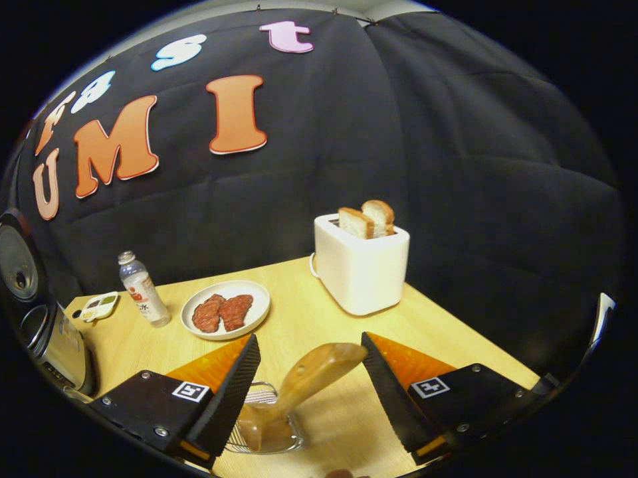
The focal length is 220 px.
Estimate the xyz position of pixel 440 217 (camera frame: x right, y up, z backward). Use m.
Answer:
(0.392, 0.080, -0.595)

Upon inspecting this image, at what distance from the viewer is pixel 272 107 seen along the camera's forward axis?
48.9 cm

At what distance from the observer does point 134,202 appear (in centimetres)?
43.4

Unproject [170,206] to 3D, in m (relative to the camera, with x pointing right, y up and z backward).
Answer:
(-0.423, 0.109, -0.490)

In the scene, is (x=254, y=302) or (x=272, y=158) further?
(x=272, y=158)

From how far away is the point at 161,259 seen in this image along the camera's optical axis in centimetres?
52.5

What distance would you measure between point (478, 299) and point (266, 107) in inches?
35.73

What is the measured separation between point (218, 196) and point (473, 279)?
810 millimetres

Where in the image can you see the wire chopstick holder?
(293, 442)

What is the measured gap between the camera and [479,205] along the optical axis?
1.528 feet

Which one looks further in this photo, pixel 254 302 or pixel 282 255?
pixel 282 255

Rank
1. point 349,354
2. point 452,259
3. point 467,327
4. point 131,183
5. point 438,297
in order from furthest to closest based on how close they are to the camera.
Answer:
point 438,297
point 452,259
point 131,183
point 467,327
point 349,354

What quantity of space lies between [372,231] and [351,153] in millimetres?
425

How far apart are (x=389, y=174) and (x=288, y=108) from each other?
16.25 inches

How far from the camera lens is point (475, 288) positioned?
0.509m

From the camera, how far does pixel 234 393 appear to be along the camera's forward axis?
73mm

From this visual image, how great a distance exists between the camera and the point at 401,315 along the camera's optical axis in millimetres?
332

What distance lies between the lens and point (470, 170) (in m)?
0.461
